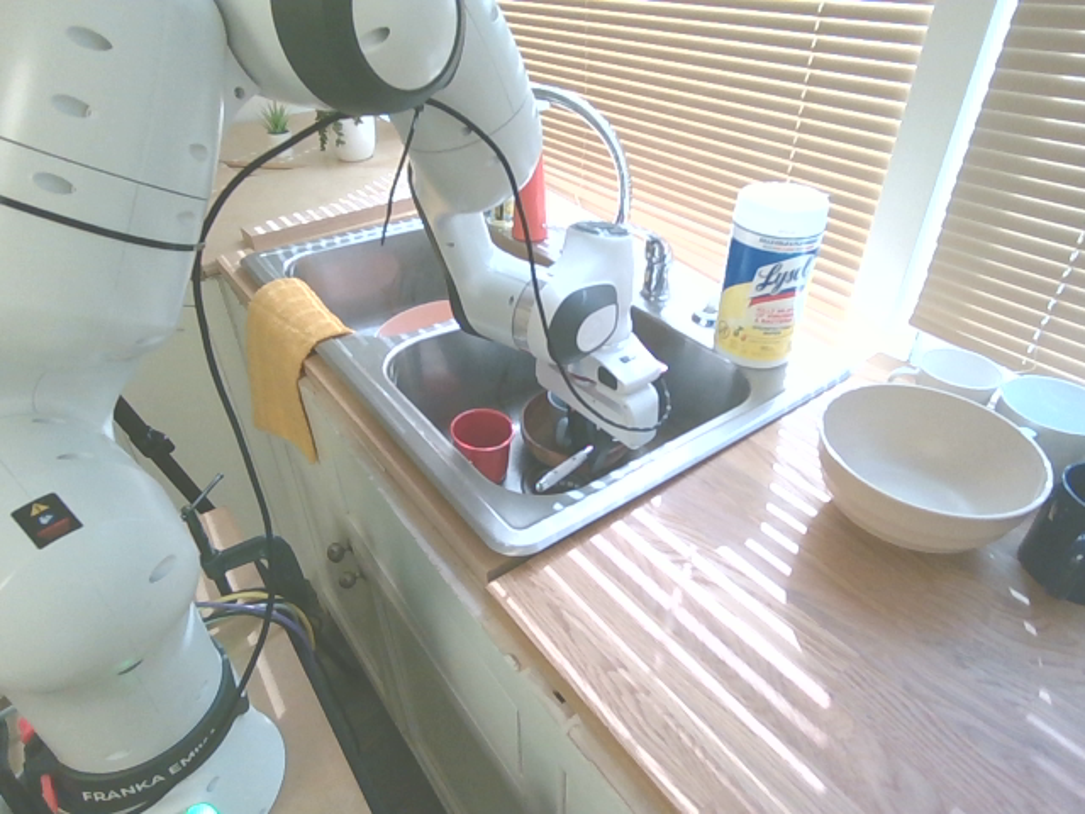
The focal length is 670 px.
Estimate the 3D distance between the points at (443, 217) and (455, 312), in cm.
15.1
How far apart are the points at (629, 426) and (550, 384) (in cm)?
15.9
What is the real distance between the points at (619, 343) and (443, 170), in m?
0.339
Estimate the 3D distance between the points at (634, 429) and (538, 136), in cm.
37.8
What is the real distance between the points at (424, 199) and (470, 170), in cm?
10.0
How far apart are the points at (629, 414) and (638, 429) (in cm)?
2.4
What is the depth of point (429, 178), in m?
0.527
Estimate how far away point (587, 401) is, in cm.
84.6
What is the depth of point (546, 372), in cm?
90.0
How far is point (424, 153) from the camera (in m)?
0.495
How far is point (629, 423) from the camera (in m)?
0.783
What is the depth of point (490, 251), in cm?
71.8
